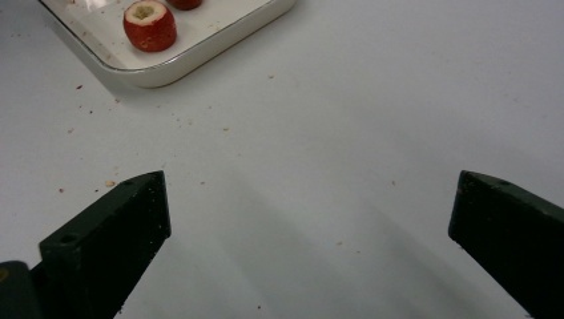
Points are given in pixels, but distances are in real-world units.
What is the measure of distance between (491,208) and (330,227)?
0.061 m

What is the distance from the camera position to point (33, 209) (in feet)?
0.429

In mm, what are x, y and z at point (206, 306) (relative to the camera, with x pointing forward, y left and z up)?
(107, 27, -54)

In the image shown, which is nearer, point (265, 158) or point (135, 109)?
point (265, 158)

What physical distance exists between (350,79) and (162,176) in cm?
12.1

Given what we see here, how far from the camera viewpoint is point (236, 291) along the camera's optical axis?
10.9 cm

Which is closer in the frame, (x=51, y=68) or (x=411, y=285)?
(x=411, y=285)

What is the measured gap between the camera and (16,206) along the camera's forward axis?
132 mm

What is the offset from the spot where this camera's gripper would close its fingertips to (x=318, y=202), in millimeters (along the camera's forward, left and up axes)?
(14, -8, -10)

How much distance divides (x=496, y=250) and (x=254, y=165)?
0.316 ft

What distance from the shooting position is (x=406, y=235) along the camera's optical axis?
0.385 ft

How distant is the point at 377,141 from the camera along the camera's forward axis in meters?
0.142

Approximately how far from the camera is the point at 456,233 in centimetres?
8.3

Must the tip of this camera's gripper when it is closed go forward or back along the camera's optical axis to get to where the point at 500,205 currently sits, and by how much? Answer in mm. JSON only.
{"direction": "back", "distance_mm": 43}

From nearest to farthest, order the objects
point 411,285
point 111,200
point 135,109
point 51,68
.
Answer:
point 111,200, point 411,285, point 135,109, point 51,68

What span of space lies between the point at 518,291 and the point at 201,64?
6.84 inches

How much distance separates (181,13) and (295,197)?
16.0cm

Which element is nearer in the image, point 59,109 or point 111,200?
point 111,200

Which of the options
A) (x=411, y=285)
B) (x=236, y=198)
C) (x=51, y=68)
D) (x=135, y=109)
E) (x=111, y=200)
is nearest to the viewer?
(x=111, y=200)

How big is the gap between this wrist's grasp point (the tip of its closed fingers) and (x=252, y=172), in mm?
33

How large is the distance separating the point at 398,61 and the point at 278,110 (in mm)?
80

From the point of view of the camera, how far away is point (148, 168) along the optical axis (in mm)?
140

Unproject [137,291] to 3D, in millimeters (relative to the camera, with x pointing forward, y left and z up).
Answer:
(110, 55, -51)

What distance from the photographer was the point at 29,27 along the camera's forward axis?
0.682 ft

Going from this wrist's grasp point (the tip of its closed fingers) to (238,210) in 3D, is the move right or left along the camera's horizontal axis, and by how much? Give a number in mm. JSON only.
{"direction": "left", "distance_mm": 27}

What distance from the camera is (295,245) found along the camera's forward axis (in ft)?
0.385

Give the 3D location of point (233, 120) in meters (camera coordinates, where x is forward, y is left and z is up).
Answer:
(0.154, 0.025, 0.021)
